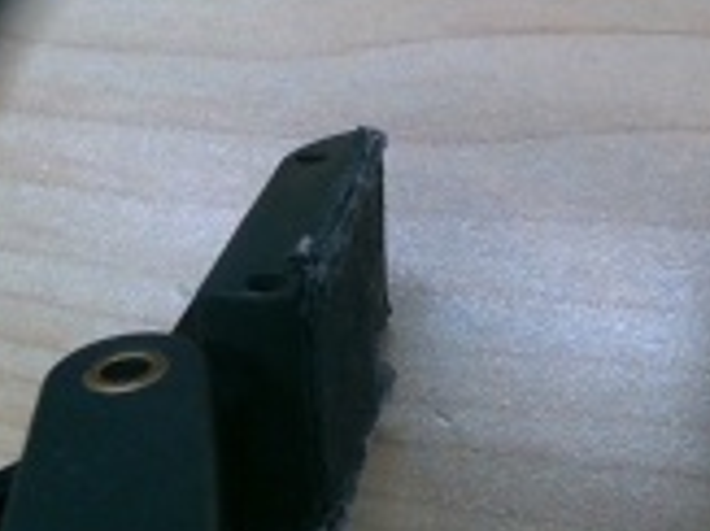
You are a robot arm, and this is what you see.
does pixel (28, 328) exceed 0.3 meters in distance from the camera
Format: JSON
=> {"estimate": false}
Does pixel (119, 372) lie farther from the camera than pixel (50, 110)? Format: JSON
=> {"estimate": false}
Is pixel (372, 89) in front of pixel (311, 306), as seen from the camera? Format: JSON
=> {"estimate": false}
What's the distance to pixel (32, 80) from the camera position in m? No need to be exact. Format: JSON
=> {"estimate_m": 0.13}
